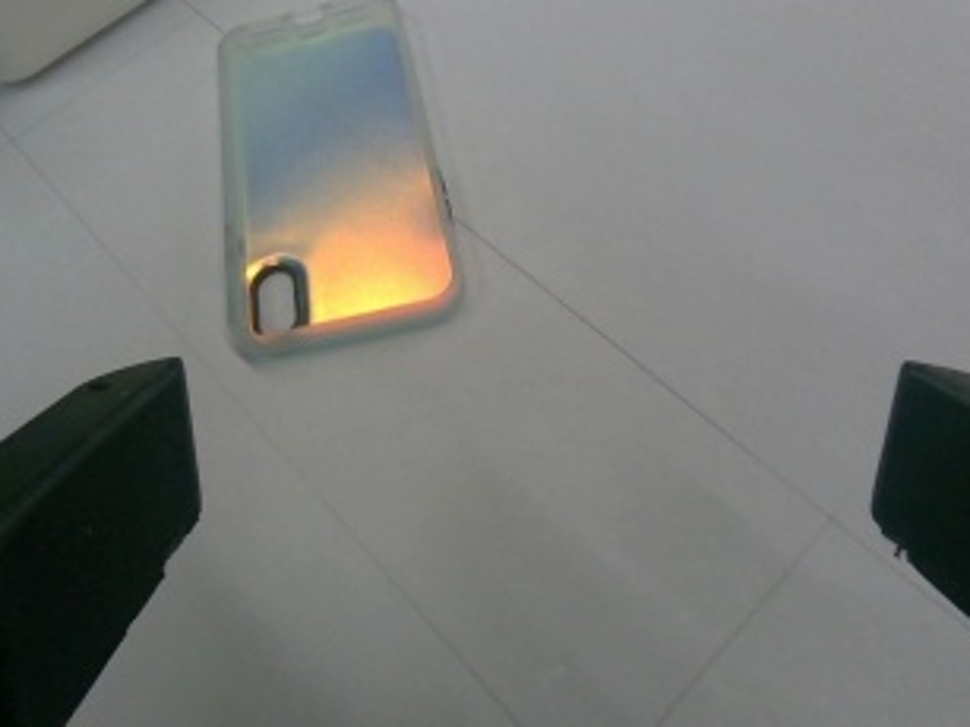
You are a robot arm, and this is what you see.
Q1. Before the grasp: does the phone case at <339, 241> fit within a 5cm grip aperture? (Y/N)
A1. N

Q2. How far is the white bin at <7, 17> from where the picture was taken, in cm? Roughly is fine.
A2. 26cm

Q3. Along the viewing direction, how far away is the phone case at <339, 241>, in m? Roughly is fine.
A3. 0.23m

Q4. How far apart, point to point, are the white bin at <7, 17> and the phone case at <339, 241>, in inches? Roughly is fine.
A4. 6in

